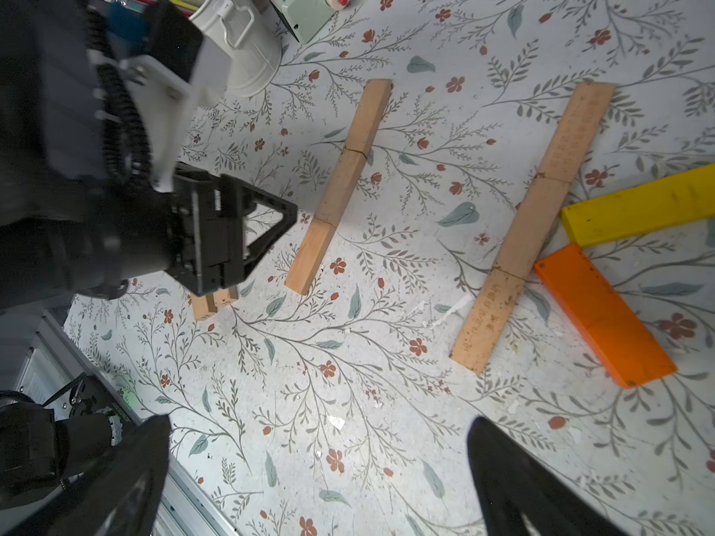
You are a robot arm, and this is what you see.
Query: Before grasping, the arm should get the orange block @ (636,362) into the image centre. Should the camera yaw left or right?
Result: right
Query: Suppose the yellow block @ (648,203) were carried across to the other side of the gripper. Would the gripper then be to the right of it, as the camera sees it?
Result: yes
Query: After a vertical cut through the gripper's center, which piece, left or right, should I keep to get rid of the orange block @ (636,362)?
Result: left
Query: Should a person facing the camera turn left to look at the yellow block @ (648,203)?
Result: yes
